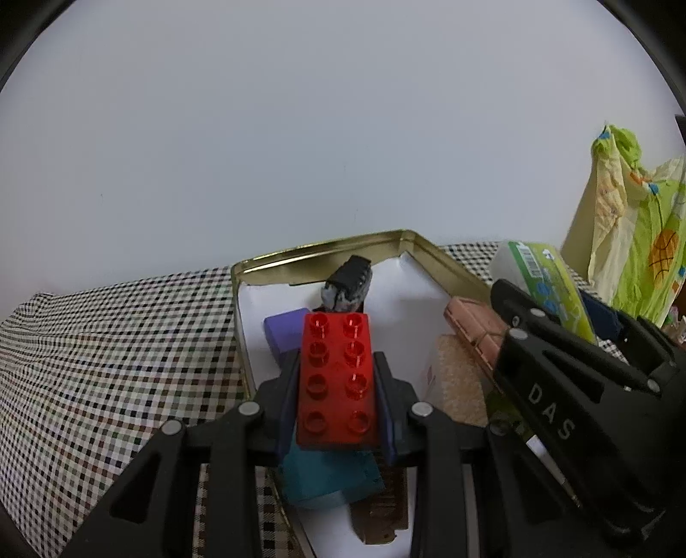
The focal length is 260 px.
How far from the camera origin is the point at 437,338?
159mm

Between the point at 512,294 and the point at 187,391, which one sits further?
the point at 187,391

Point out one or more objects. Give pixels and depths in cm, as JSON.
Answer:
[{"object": "open gold tin", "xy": [433, 251], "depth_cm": 25.0}, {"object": "pink case", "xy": [474, 329], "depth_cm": 14.4}, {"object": "teal block", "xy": [326, 477], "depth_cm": 9.1}, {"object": "purple block", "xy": [283, 331], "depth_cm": 19.0}, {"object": "red brick", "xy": [337, 382], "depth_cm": 9.8}]

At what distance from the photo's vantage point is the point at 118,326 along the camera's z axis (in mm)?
224

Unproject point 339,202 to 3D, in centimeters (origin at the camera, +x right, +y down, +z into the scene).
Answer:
(0.6, -10.8, 30.0)

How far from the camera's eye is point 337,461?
97 mm

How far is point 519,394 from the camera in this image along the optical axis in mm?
64

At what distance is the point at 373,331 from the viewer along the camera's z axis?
0.722 ft

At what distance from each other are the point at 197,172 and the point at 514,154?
1.396 ft

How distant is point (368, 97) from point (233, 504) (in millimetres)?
321

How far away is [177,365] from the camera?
0.635 feet

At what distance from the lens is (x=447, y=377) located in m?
0.13

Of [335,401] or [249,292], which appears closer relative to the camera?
[335,401]

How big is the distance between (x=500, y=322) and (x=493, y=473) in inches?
4.76

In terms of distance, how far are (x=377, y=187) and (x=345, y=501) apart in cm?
30.5

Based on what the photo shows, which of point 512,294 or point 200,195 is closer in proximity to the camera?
point 512,294

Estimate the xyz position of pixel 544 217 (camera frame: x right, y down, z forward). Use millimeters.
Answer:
(388, -139, 353)

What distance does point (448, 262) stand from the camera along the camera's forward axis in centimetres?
23.5
